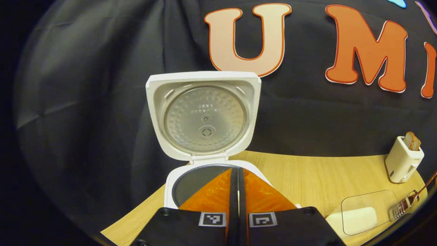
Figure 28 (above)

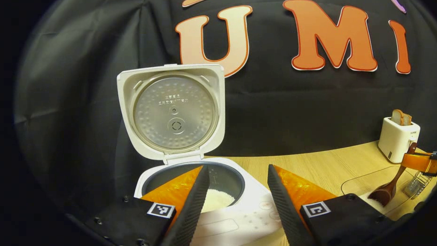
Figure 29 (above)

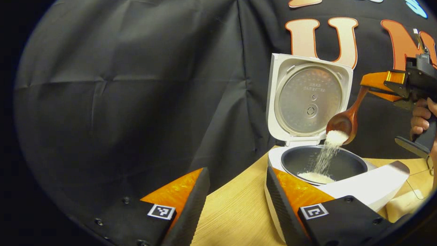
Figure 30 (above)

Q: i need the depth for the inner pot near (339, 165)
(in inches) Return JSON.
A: {"estimate_in": 11.7}
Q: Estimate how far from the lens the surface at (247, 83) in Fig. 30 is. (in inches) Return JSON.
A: {"estimate_in": 30.1}
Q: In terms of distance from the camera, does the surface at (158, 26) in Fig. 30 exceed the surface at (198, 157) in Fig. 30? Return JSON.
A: {"estimate": false}
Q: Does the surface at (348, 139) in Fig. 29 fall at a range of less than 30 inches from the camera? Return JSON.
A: {"estimate": true}
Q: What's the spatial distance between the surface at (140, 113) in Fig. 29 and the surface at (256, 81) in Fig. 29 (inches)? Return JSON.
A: {"estimate_in": 15.0}
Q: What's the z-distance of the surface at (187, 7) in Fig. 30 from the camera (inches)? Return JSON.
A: {"estimate_in": 19.9}
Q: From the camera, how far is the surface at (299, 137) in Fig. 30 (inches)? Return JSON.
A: {"estimate_in": 15.0}
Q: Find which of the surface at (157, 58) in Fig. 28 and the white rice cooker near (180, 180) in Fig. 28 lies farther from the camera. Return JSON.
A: {"estimate": "surface at (157, 58) in Fig. 28"}
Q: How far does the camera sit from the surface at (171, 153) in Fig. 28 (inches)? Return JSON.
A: {"estimate_in": 15.0}
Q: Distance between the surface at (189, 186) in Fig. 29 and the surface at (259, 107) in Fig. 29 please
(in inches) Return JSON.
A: {"estimate_in": 18.3}
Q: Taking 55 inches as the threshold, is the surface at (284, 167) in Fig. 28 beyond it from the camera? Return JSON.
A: {"estimate": false}
